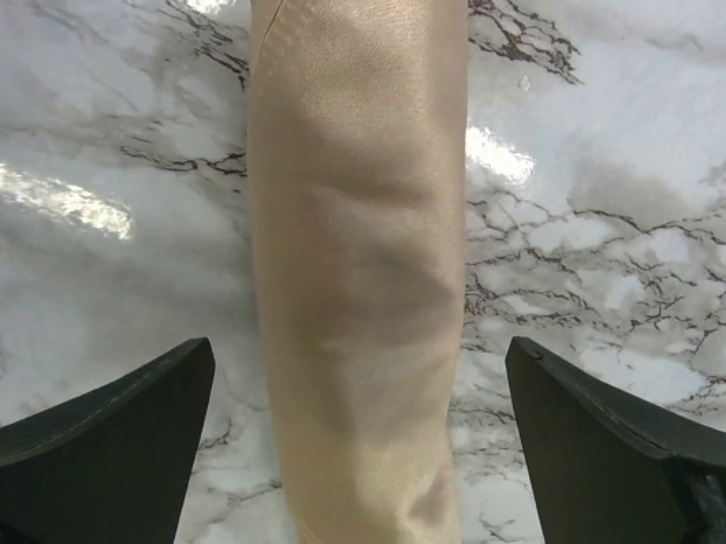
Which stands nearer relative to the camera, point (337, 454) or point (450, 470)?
point (337, 454)

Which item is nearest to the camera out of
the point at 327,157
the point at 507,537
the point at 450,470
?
the point at 327,157

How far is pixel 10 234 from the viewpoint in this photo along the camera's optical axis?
0.159 meters

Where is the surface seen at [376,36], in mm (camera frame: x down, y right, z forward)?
(-53, 3, 120)

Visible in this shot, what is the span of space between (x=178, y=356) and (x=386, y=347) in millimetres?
60

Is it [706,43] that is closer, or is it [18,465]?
[18,465]

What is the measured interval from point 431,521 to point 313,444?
0.194 ft

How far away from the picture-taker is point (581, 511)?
3.73 inches

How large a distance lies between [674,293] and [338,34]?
0.598 feet

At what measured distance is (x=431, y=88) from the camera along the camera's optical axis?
129mm

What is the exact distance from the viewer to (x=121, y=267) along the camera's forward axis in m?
0.169

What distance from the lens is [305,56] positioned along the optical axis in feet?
0.402

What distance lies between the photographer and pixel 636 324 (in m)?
0.224

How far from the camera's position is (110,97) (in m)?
0.152

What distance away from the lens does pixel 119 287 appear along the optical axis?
171 millimetres

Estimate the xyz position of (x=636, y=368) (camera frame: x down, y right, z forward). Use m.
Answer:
(0.043, 0.121, 0.233)

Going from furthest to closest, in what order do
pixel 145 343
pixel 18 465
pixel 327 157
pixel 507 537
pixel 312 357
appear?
pixel 507 537
pixel 145 343
pixel 312 357
pixel 327 157
pixel 18 465

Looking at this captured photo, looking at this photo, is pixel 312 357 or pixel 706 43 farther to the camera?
pixel 706 43

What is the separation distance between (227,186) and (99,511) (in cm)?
10.2

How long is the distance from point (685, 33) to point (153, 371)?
199 millimetres

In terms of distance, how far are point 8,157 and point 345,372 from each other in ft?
0.368

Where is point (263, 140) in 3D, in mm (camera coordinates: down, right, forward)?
(-33, -25, 136)

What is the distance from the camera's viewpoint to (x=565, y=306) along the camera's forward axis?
21.2cm
